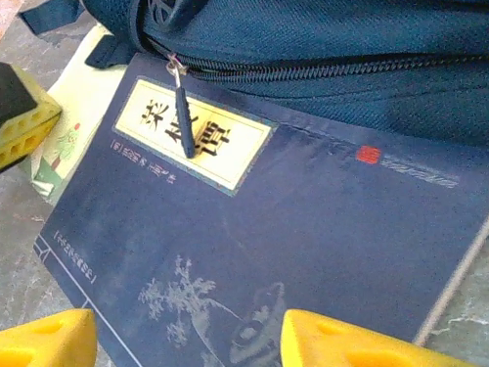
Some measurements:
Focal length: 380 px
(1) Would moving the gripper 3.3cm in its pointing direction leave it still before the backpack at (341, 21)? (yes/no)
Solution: yes
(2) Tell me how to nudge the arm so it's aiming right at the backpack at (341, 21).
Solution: right by 4.4cm, then up by 6.7cm
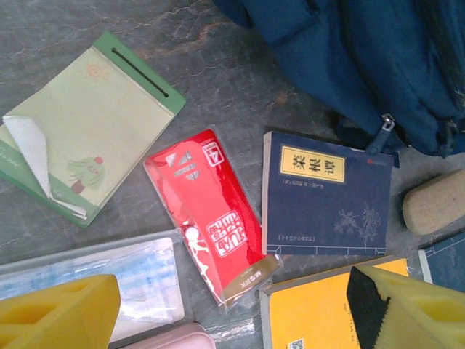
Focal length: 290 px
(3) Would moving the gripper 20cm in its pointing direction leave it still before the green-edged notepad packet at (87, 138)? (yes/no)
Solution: no
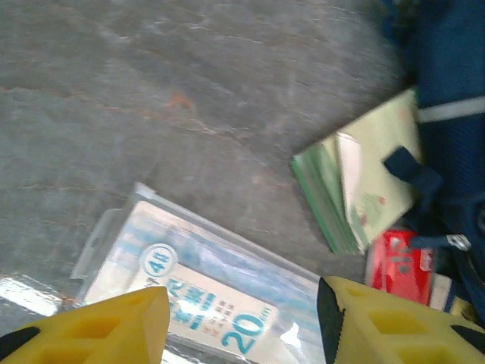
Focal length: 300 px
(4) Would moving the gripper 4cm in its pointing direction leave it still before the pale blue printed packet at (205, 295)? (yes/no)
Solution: yes
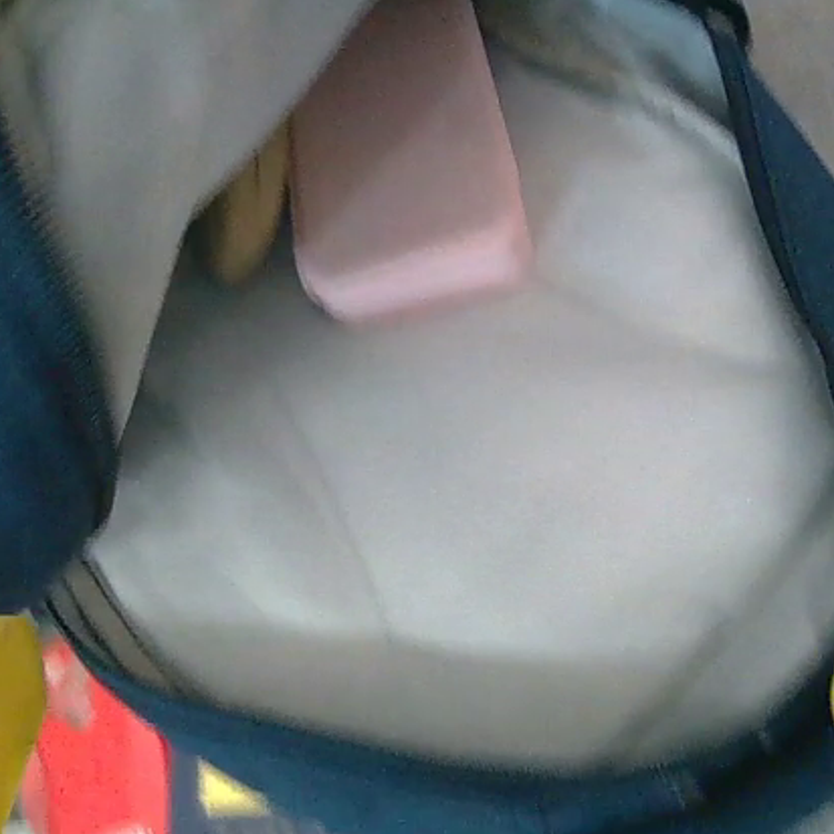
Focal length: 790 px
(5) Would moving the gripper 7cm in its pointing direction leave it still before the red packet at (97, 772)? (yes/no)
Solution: yes
